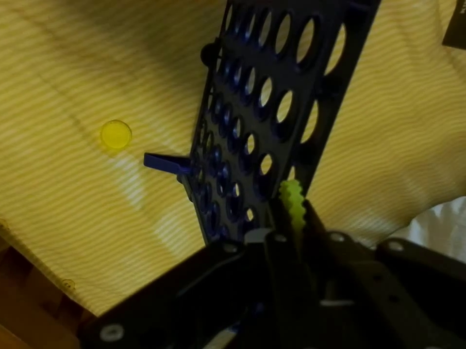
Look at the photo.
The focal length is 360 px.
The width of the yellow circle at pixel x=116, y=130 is 1.2 inches.
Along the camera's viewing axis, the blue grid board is 9.4 inches out.
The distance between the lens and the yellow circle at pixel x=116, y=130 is 15.0 inches.
